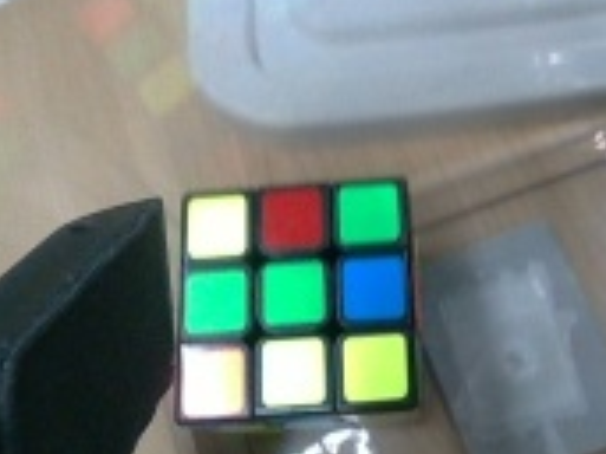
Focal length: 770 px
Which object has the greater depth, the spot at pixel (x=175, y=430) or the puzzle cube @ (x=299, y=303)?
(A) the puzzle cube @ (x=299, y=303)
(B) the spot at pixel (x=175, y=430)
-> (B)
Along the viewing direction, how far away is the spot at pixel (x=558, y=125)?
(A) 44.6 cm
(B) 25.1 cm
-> (B)
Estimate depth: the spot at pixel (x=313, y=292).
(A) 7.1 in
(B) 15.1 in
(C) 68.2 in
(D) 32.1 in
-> (A)
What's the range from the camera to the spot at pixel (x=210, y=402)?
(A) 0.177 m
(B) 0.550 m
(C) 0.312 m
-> (A)
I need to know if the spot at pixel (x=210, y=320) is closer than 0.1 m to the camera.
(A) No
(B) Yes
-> (A)
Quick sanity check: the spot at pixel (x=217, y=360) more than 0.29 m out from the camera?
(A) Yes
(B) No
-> (B)
